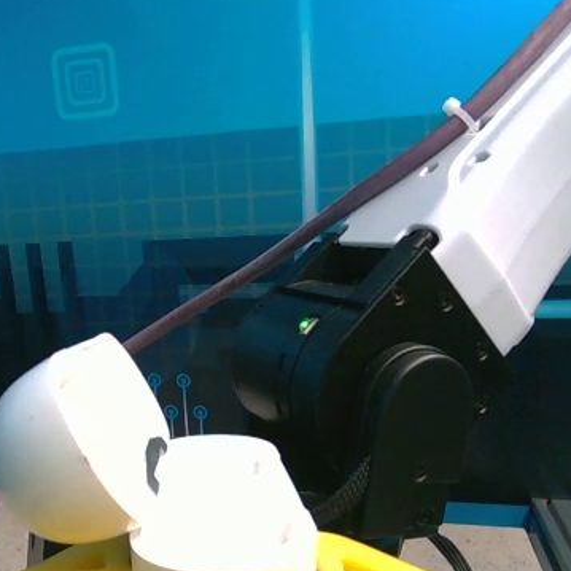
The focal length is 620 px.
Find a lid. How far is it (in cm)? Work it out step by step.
Location: (78, 439)
Edge pixels: (29, 372), (133, 528)
Span in the image = √((133 - 29)² + (528 - 372)²) = 187 px
Physical span ≈ 2.1 cm
Depth = focal length × physical span / span in the image = 620 × 2.1 / 187 = 7.0 cm
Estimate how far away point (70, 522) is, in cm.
7.0
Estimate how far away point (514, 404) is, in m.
0.646
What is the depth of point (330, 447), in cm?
18.1
